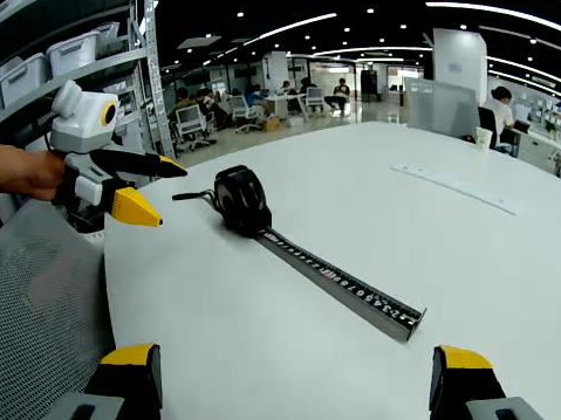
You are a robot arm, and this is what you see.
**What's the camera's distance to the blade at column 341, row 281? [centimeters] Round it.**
The blade at column 341, row 281 sits about 22 cm away.

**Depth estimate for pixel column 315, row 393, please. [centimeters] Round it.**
14 cm.

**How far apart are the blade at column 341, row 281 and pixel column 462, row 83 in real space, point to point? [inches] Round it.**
Just about 177 in.

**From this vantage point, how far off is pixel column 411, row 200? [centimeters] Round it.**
Pixel column 411, row 200 sits about 35 cm away.

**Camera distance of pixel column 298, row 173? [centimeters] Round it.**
50 cm from the camera.

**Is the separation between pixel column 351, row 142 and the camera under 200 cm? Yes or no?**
Yes

